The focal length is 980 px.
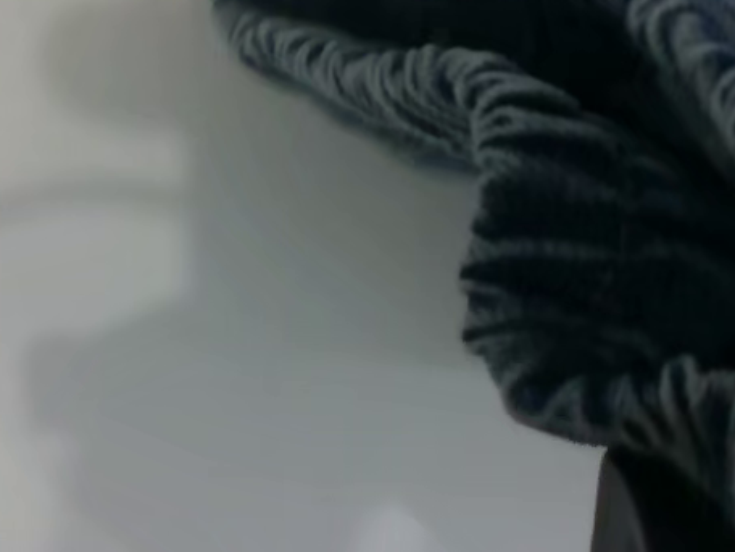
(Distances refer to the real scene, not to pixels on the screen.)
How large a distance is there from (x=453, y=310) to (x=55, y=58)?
0.113m

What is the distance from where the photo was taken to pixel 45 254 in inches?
9.03

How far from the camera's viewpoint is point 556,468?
25.8cm

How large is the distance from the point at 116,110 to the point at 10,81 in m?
0.024

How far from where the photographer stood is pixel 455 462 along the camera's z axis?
0.825ft

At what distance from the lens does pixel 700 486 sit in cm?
11.5

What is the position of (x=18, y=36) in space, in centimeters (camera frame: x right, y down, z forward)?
(-8.0, -5.5, 22.7)

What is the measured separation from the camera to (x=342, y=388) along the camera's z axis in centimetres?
24.4

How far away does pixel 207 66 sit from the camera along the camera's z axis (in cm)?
23.6

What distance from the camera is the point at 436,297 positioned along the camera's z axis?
0.818ft

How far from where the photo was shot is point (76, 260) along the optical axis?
9.09 inches

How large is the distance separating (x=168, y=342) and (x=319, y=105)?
2.70 inches

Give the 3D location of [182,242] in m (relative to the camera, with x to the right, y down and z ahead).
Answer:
(-0.044, -0.008, 0.236)

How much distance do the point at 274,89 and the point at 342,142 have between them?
0.021 metres

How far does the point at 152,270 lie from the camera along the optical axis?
23.5 cm

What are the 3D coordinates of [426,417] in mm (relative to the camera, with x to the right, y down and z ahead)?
(15, 36, 249)

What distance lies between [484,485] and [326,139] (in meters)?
0.096

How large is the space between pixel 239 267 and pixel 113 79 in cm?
5.3
